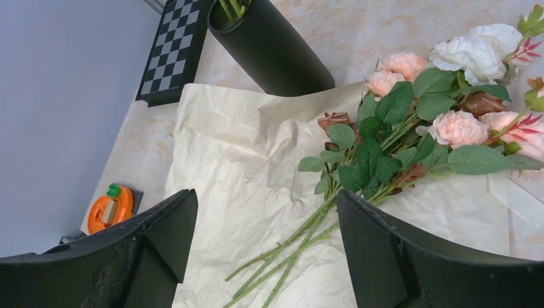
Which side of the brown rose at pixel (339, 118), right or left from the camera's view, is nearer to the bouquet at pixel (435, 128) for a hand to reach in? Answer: Right.
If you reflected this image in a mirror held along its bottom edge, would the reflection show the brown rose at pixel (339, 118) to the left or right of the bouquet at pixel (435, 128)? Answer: Left.
